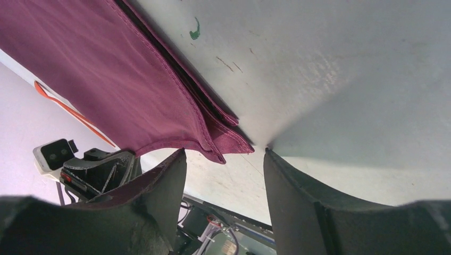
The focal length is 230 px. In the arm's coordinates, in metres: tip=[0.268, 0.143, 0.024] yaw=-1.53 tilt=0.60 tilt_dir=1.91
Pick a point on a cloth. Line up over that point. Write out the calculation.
Cloth: pixel (85, 43)
Going straight down, the gripper lands at: (233, 142)
Offset right in the picture ≈ -0.133 m
Offset up in the picture ≈ 0.019 m
Picture right, in the arm's axes = (cos(yaw), sin(yaw)) = (cos(-1.53), sin(-1.53)) = (0.041, -0.999)
Picture up, in the arm's axes = (-sin(yaw), cos(yaw)) = (0.999, 0.041)
Move = offset right * picture right + offset up * picture up = -0.133 * (0.041, -0.999) + 0.019 * (0.999, 0.041) = (0.014, 0.134) m
New position = tip + move = (0.268, 0.143) + (0.014, 0.134) = (0.282, 0.277) m
Distance to move = sqrt(0.014^2 + 0.134^2) = 0.135 m
Lined up before moving (within 0.02 m)? 0.135 >= 0.02, so no
